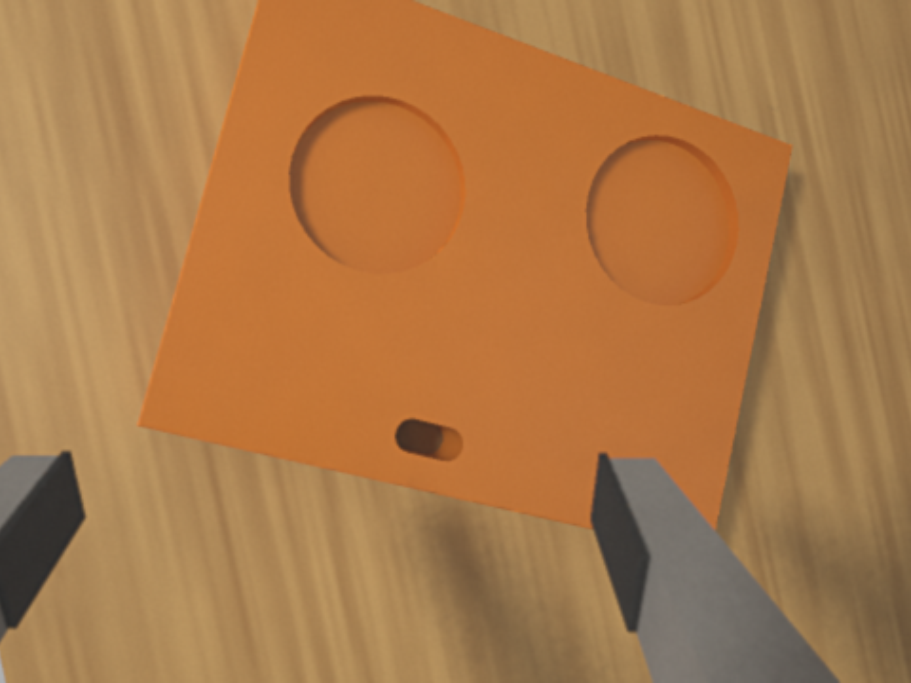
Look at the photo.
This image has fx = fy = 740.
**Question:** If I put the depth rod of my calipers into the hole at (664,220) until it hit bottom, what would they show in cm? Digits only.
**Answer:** 0.4

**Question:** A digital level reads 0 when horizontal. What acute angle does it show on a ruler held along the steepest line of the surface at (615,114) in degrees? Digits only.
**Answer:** 0

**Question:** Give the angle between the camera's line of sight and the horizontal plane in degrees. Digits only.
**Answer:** 73

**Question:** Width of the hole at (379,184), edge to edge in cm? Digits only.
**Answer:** 4.2

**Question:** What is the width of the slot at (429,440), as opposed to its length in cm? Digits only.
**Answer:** 0.8

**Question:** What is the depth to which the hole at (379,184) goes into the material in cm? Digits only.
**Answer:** 0.4

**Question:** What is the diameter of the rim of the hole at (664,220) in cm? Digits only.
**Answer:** 4.4

